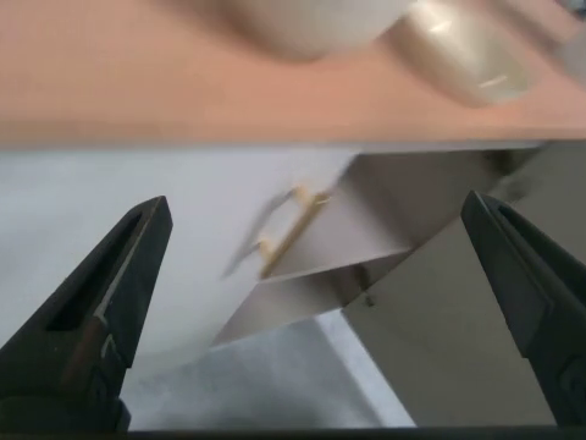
<question>Need to know if the surface at [455, 291] is further from the camera than the surface at [172, 369].</question>
<answer>No</answer>
<question>What is the direct line distance between the surface at [236, 422] and the surface at [172, 369]? Use centimeters.</question>
<answer>Approx. 17.9 centimeters</answer>
<question>How far is it from the surface at [242, 268] over to the surface at [363, 194]? Use centimeters.</question>
<answer>Approx. 45.0 centimeters</answer>
<question>I need to know which of the surface at [584, 94] and the surface at [242, 268] is farther from the camera.</question>
<answer>The surface at [584, 94]</answer>
<question>the surface at [363, 194] or the surface at [348, 83] nearer to camera</question>
<answer>The surface at [348, 83]</answer>
<question>How far off is the surface at [236, 422] from whoever took this picture? Use centimeters.</question>
<answer>Approx. 85.2 centimeters</answer>
<question>The surface at [455, 291] from the surface at [584, 94], distance? Use centimeters.</question>
<answer>Approx. 37.0 centimeters</answer>
